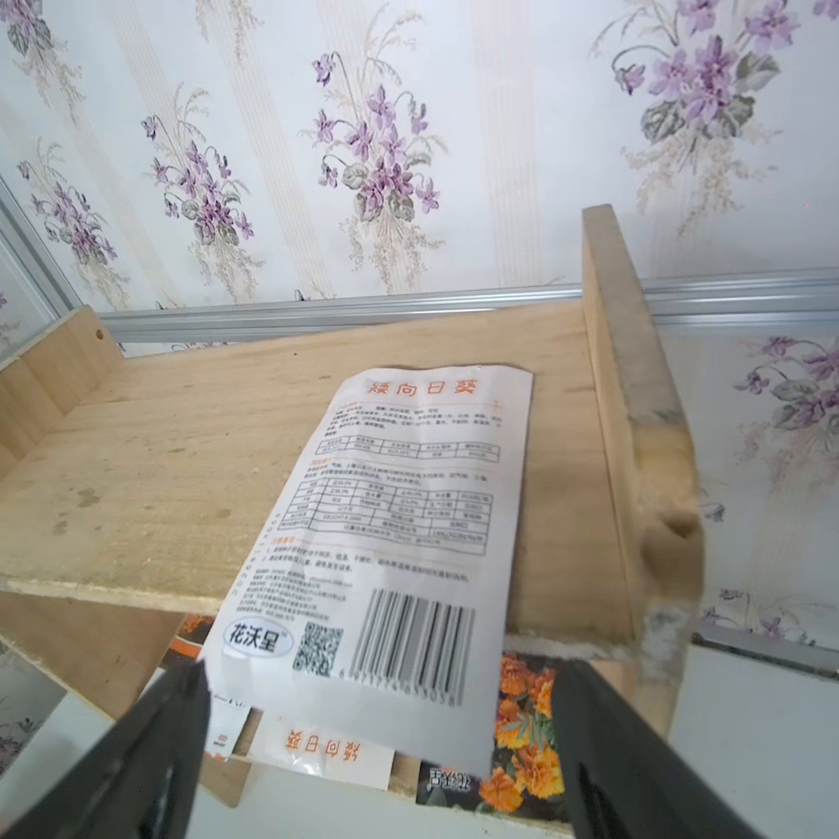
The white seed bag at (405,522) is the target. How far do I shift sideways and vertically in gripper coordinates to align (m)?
0.013 right, 0.035 down
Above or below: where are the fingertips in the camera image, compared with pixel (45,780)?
above
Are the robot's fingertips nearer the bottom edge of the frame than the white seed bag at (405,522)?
yes
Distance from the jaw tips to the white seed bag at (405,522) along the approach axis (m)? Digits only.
0.093
